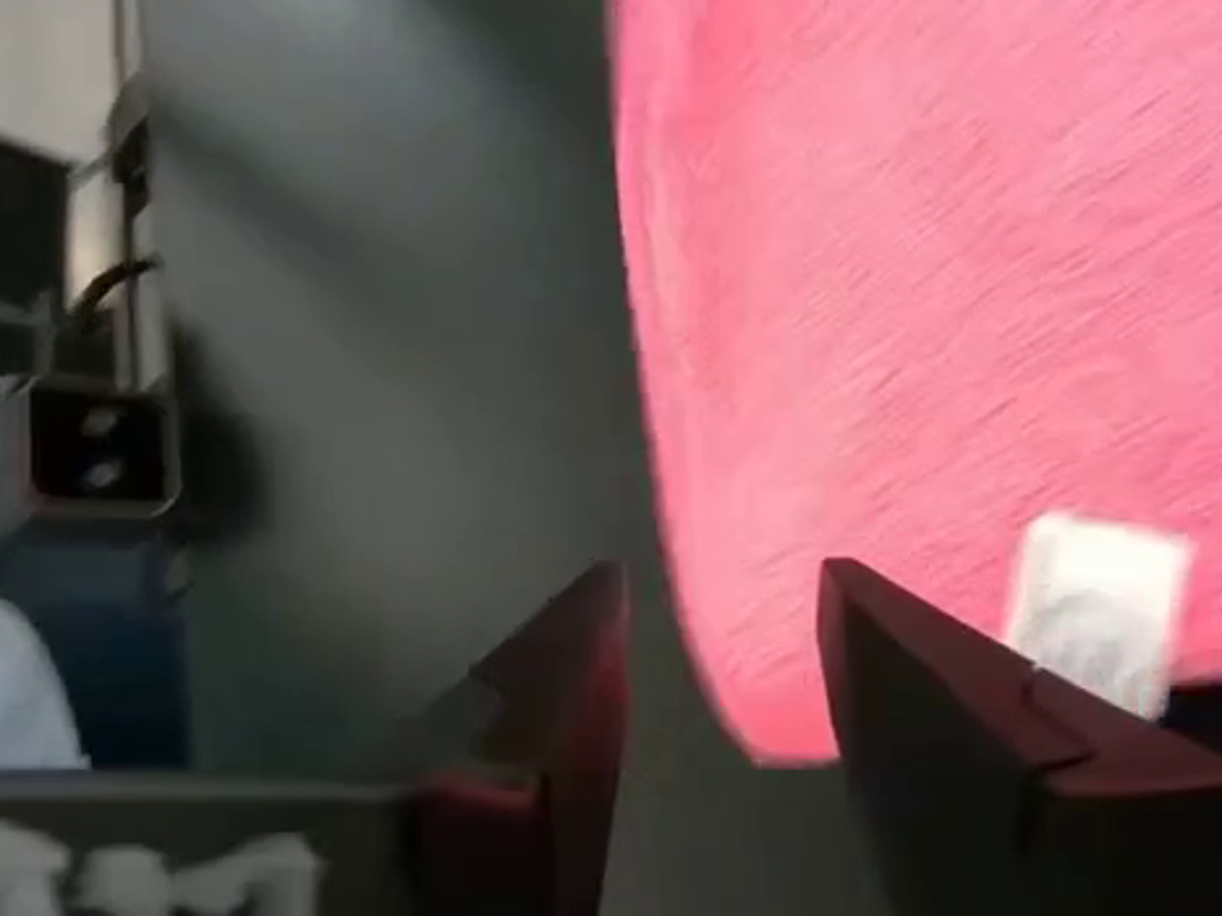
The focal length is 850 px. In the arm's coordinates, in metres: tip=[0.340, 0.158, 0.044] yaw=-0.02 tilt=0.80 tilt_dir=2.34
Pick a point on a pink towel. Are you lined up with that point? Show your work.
Pink towel: pixel (1050, 210)
Spot straight below the gripper: (864, 594)
Gap right in the image ≈ 0.035 m
Gap up in the image ≈ 0.063 m
Image right, in the arm's axes = (cos(yaw), sin(yaw)) = (cos(-0.02), sin(-0.02)) = (1.000, -0.020)
Image up, in the arm's axes = (-sin(yaw), cos(yaw)) = (0.020, 1.000)
Move = gap right * image right + gap up * image up = 0.035 * (1.000, -0.020) + 0.063 * (0.020, 1.000) = (0.036, 0.062) m
New position = tip + move = (0.340, 0.158) + (0.036, 0.062) = (0.376, 0.220) m
Distance to move = sqrt(0.036^2 + 0.062^2) = 0.072 m
Lined up (within 0.02 m)? 0.072 >= 0.02, so no
